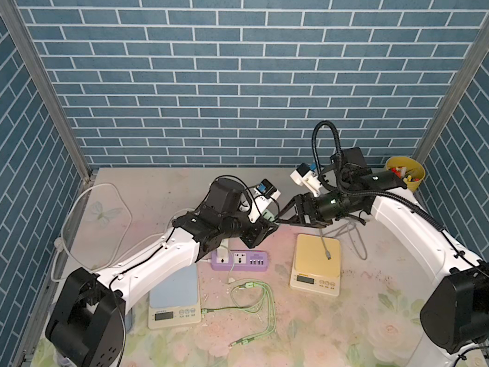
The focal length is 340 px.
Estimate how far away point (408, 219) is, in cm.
55.6
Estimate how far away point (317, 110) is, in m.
1.071
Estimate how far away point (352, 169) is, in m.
0.685
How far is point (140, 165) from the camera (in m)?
1.217
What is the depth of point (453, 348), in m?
0.491
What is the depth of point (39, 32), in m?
0.887
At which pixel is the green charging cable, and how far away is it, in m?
(265, 291), 0.932 m
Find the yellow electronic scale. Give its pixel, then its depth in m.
(312, 270), 0.994 m
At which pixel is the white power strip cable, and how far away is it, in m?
(54, 260), 1.026 m
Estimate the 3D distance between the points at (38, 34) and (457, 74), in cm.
115.6
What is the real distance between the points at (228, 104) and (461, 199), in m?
0.749
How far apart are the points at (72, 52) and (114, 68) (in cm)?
11.1
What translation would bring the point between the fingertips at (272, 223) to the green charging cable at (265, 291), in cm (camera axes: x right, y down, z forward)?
-0.8, 19.1, 9.6
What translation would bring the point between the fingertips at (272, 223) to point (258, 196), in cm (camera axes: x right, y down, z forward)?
-4.0, -6.4, -11.1
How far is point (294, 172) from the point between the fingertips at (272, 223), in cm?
13.6
